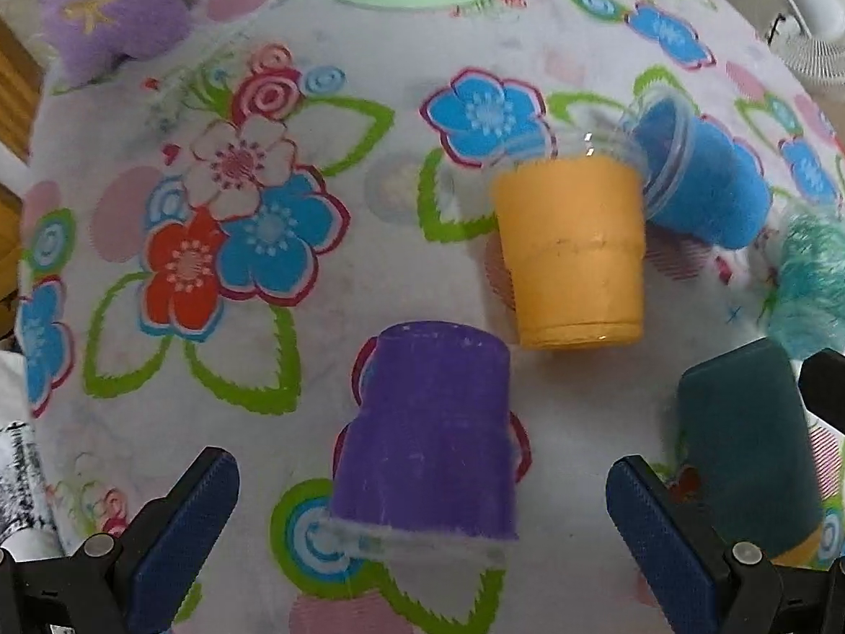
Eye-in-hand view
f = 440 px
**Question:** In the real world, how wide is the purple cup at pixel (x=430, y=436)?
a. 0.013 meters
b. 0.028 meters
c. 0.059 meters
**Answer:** c

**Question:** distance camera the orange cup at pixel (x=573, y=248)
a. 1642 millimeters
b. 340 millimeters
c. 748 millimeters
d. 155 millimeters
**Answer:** d

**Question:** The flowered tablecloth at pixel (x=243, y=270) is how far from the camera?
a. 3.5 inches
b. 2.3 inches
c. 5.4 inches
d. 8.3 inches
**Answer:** d

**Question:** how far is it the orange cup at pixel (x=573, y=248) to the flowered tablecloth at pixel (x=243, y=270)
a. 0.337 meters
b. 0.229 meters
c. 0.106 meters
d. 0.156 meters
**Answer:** d

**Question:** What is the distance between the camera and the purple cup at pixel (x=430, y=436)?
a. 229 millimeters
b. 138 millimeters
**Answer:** b

